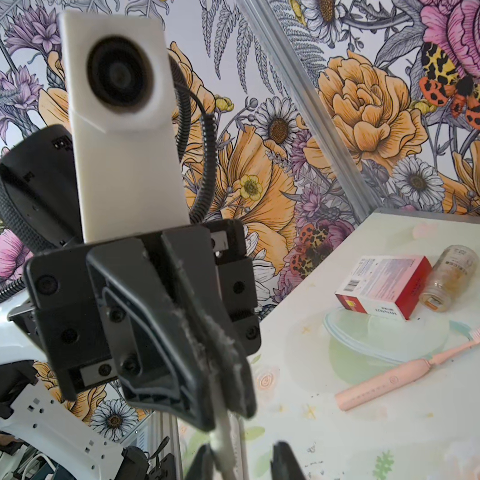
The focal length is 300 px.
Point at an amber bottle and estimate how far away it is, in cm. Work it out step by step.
Pixel: (449, 277)
Opposite edges: (432, 269), (466, 287)
Span in the image = √((466 − 432)² + (287 − 269)²) = 38 px
Physical span ≈ 6.2 cm
Distance from the camera = focal length × physical span ÷ span in the image = 300 × 6.2 ÷ 38 = 48.9 cm
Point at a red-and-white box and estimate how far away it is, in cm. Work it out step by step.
Pixel: (383, 285)
Opposite edges: (376, 314), (387, 255)
Span in the image = √((387 − 376)² + (314 − 255)²) = 60 px
Physical span ≈ 10.6 cm
Distance from the camera = focal length × physical span ÷ span in the image = 300 × 10.6 ÷ 60 = 53.0 cm
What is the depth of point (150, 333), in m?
0.094
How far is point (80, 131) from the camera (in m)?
0.117
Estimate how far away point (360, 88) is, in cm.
60.0
